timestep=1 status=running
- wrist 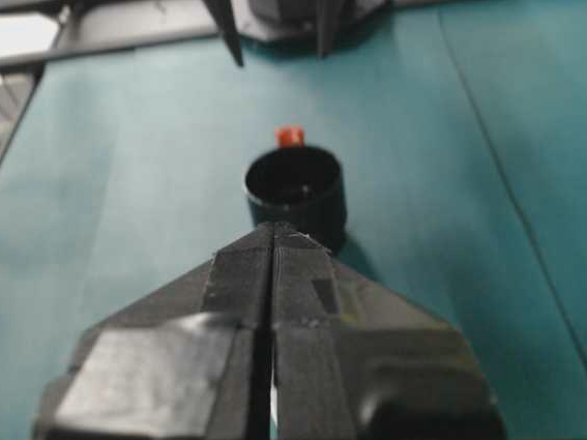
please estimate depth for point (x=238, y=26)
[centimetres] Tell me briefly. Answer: Maybe 76.3 centimetres.
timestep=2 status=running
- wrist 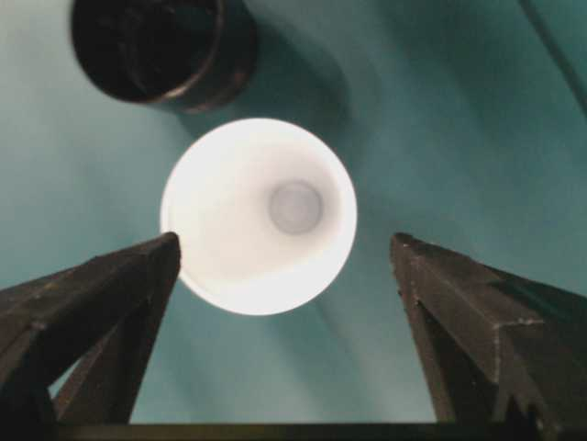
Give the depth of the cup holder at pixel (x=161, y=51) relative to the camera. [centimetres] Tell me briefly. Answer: 29.3 centimetres or so.
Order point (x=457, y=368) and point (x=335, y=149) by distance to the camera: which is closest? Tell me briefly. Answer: Point (x=457, y=368) is nearer the lens.
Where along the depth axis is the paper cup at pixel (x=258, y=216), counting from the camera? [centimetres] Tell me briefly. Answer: Looks like 29.4 centimetres.
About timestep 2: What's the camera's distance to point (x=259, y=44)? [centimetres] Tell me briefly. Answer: It's about 29.6 centimetres away.
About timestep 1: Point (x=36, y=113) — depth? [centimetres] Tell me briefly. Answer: Maybe 71.9 centimetres.
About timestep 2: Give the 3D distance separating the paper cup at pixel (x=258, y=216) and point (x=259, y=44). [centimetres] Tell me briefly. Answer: My estimate is 8.9 centimetres.
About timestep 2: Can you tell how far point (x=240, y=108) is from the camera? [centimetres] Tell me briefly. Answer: Estimated at 30.1 centimetres.
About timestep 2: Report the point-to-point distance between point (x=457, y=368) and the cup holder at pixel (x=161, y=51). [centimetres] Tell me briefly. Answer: approx 25.0 centimetres
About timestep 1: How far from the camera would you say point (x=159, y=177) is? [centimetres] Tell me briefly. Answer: Close to 59.5 centimetres.
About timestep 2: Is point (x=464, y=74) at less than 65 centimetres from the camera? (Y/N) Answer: Y.
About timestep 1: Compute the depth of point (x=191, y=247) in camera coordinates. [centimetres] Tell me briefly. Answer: It's roughly 51.7 centimetres from the lens.
